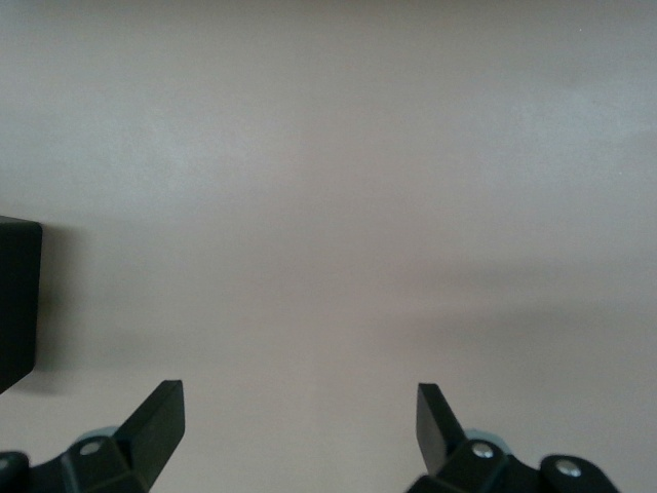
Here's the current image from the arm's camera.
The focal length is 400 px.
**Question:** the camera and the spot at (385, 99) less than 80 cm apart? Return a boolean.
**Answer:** True

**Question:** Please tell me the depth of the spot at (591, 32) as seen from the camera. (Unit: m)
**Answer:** Approximately 0.504 m

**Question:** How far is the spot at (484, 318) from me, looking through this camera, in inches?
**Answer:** Approximately 21.8 in

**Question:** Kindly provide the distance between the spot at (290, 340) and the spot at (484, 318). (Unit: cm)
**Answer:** Approximately 27.3 cm

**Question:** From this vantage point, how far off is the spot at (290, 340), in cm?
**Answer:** Approximately 56.2 cm

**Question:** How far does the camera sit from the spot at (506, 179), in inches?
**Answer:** Approximately 20.8 in

